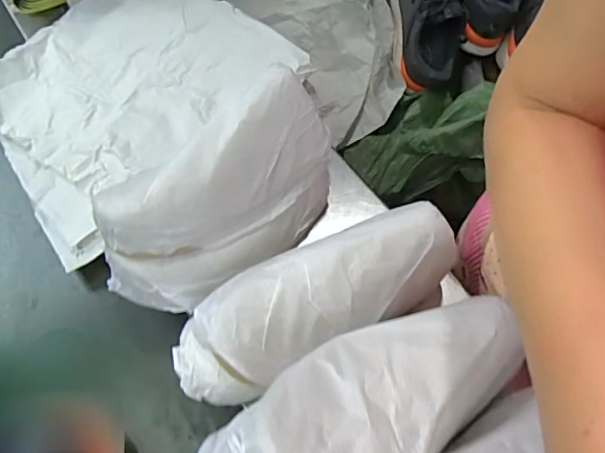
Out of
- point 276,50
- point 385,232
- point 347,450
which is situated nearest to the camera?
point 347,450

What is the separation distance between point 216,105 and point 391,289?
340 mm

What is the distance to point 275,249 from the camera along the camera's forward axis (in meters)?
0.479

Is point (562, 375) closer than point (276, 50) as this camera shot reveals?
Yes

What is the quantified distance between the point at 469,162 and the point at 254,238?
1.843ft

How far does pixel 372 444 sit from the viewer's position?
11.18 inches

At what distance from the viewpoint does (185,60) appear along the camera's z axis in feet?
2.073

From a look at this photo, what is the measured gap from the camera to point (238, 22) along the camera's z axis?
63.1 centimetres

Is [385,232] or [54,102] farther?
[54,102]

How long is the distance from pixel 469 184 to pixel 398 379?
25.46 inches

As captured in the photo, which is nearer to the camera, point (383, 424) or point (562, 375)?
point (562, 375)

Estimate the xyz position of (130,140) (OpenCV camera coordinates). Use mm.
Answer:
(-197, -99, 555)

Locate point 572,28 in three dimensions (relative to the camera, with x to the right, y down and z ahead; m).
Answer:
(0.111, -0.081, 0.199)

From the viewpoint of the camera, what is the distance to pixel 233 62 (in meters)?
0.622

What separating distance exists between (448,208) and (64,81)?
65.9 centimetres

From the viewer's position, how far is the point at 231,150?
0.412 m

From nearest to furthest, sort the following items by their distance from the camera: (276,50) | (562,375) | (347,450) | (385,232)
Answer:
(562,375), (347,450), (385,232), (276,50)

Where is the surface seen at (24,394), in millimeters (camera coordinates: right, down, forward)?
(-343, 207, 597)

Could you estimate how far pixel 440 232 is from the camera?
381mm

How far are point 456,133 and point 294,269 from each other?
53.3 cm

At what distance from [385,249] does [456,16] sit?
1.932 feet

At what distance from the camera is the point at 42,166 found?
0.553 m

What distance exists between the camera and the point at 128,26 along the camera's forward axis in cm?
65.1
